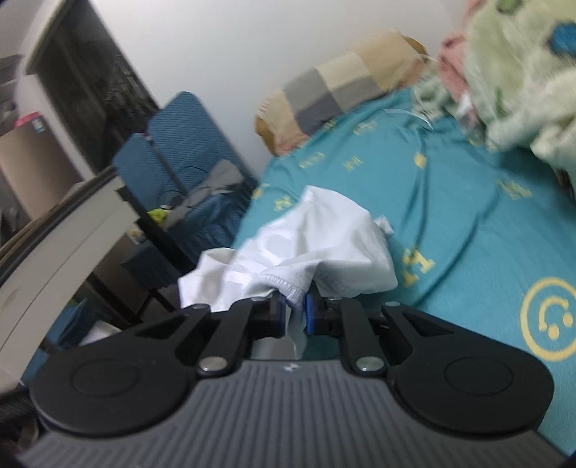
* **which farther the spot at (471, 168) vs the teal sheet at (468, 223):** the spot at (471, 168)
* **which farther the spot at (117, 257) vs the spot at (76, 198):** the spot at (117, 257)
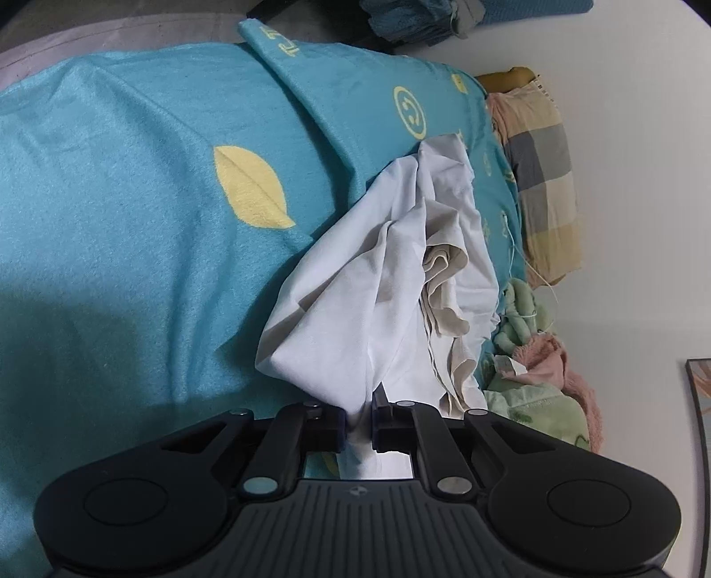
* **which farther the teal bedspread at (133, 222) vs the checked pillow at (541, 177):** the checked pillow
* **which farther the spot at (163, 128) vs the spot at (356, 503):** the spot at (163, 128)
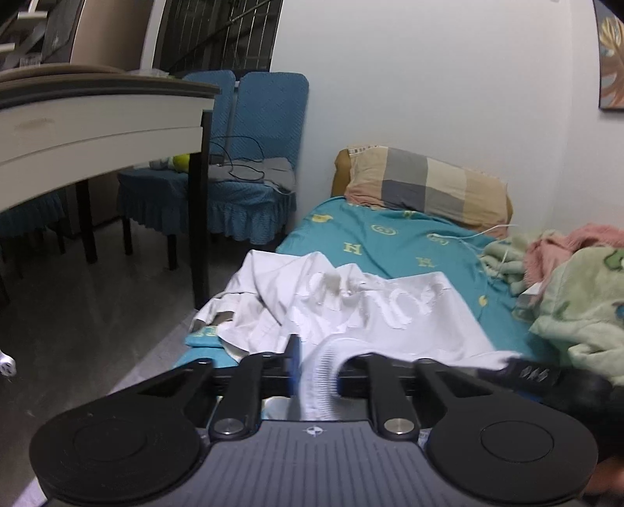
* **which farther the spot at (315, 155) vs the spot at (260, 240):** the spot at (315, 155)
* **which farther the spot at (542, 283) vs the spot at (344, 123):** the spot at (344, 123)
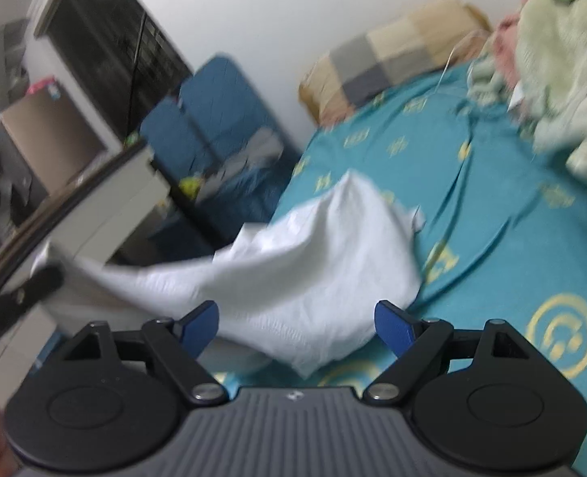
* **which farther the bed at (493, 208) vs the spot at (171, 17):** the spot at (171, 17)
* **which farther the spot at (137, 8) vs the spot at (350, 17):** the spot at (137, 8)
